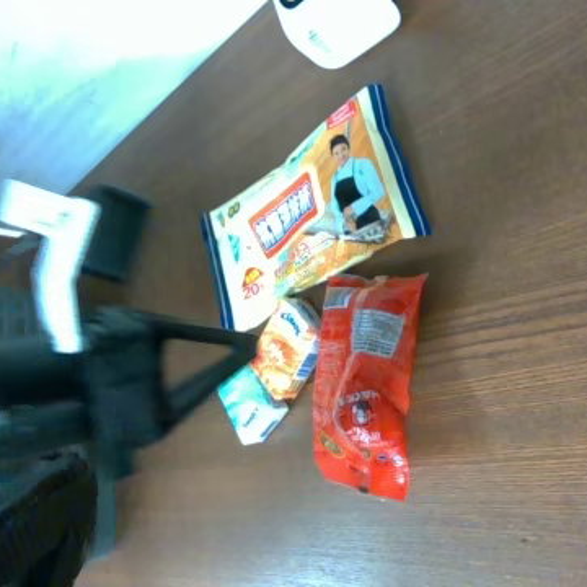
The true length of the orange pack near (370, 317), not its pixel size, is 15 cm.
